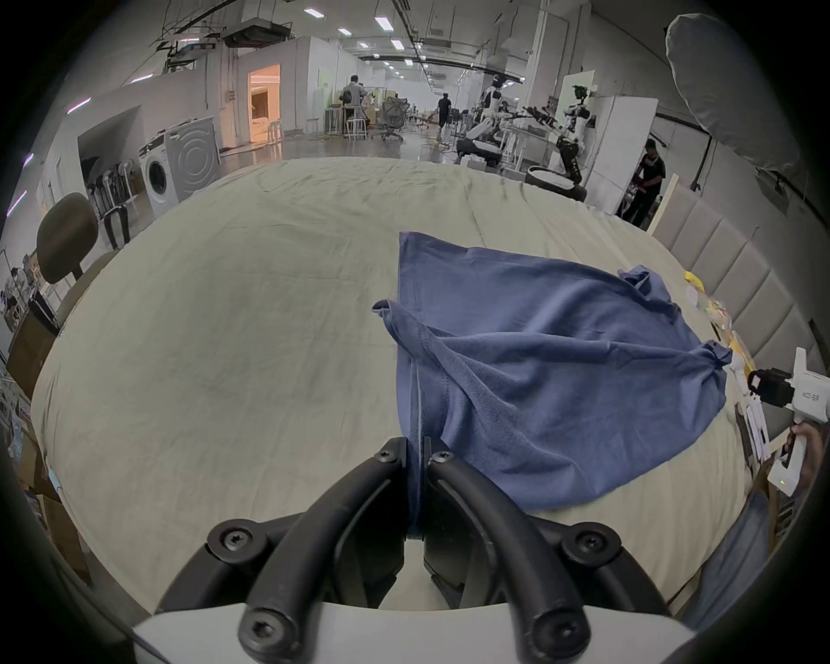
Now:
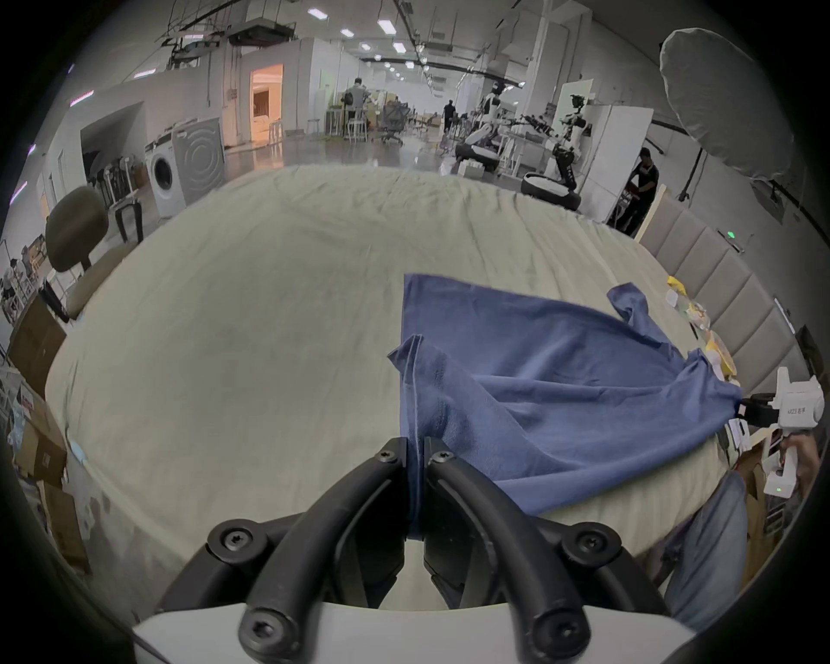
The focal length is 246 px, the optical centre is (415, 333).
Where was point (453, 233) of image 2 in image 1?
[452, 223]
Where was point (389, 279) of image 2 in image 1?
[367, 280]
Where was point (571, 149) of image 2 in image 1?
[575, 141]
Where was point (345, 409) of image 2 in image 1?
[293, 468]
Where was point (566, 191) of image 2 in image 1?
[571, 184]
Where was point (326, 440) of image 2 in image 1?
[270, 508]
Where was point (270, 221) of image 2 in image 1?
[242, 218]
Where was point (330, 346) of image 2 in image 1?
[281, 376]
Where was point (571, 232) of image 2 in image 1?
[585, 223]
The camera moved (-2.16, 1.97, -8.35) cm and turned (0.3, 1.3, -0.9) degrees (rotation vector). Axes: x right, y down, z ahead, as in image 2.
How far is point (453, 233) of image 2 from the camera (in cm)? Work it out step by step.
Match in image 1: (452, 223)
Lens distortion: small
Corrected for the turn = (452, 223) rotated by (-0.3, -1.3, 0.9) degrees = (448, 225)
Disparity in y = 225 - 233 = -8 px, too small to triangulate
Depth ≈ 48.4 cm
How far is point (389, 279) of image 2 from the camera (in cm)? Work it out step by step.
Match in image 1: (367, 280)
Lens distortion: small
Corrected for the turn = (367, 280) rotated by (-0.3, -1.3, 0.9) degrees = (362, 280)
Disparity in x = 362 - 389 = -27 px
Pixels from centre = 362 - 415 = -53 px
Depth = (focal length × move right - pixels from centre × move ahead) / disparity = (246 × (-2.16) - (-53) × (-8.35)) / (-27) = (-531.36 - 442.55) / (-27) = -973.91 / (-27) = 36.1 cm
